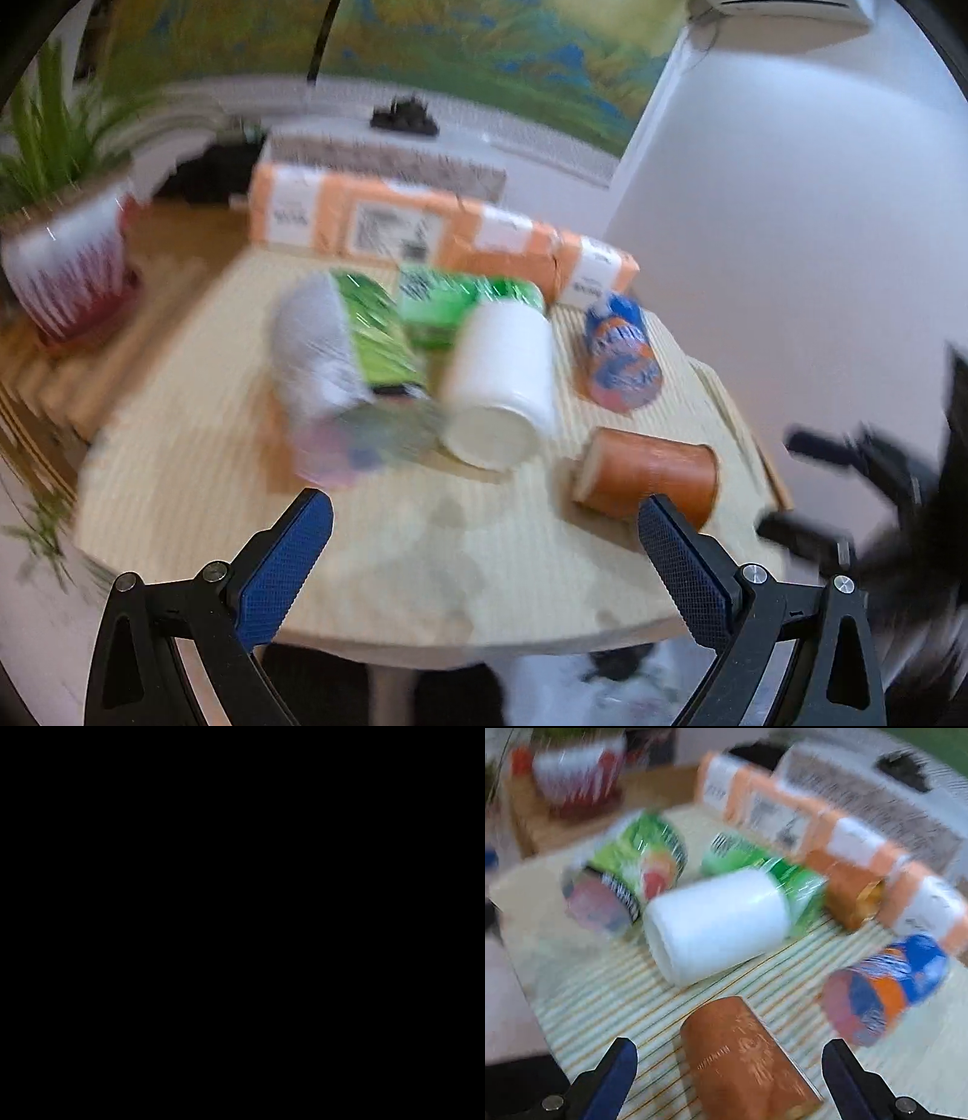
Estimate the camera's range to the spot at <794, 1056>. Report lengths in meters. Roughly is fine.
0.21 meters.
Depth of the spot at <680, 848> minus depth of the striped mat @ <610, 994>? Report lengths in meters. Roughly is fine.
0.04 meters.
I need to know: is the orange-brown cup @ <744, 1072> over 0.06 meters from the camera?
Yes.
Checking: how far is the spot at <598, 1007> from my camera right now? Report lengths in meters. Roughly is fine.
0.22 meters.
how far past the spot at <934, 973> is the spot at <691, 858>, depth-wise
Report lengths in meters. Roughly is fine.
0.16 meters.
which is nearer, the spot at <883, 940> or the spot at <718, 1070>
The spot at <718, 1070>.
